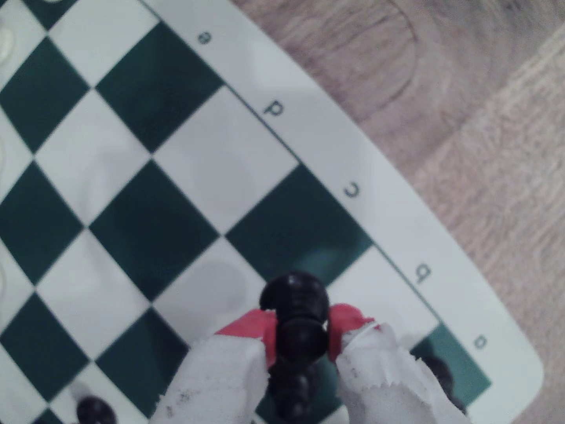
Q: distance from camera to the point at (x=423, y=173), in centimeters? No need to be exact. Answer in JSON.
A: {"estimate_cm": 16}
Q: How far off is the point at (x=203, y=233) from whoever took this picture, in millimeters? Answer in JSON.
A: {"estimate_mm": 165}
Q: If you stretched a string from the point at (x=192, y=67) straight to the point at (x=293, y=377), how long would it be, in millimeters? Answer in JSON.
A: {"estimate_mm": 112}
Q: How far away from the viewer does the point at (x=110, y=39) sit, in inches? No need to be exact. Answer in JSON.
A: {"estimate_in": 6}
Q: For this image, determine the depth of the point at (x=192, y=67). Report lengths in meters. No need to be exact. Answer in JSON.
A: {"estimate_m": 0.16}
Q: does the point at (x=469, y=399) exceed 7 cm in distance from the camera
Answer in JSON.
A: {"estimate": true}
